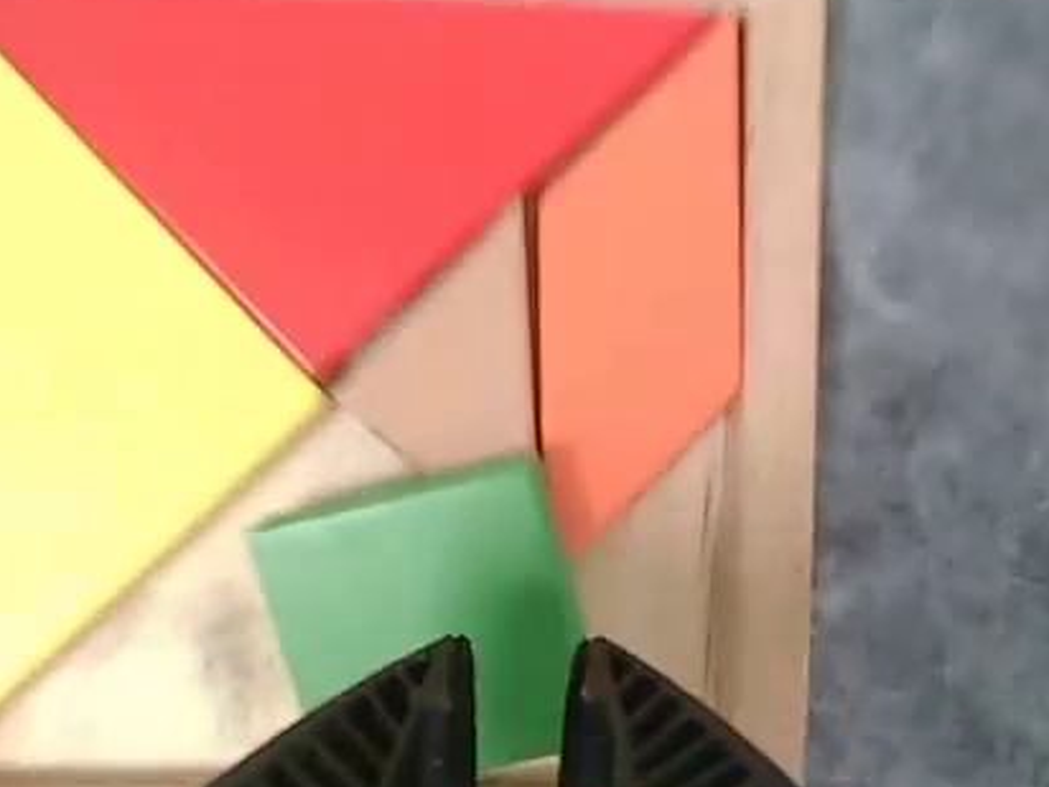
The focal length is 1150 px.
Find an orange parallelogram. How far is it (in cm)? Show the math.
Location: (640, 301)
Opposite edges: (535, 282), (742, 282)
Apparent size = 742 - 535 = 207 px
Physical size ≈ 2.7 cm
Depth = focal length × physical size / apparent size = 1150 × 2.7 / 207 = 15.0 cm
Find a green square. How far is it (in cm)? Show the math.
Location: (413, 597)
Opposite edges: (288, 670), (572, 590)
Apparent size = √((572 - 288)² + (670 - 590)²) = 295 px
Physical size ≈ 3.7 cm
Depth = focal length × physical size / apparent size = 1150 × 3.7 / 295 = 14.4 cm
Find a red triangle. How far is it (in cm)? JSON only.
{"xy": [334, 123], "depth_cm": 15.2}
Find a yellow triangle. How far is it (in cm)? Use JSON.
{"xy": [52, 380], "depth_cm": 15.1}
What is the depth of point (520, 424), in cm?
15.5
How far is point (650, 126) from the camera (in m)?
0.153
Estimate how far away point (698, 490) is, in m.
0.155
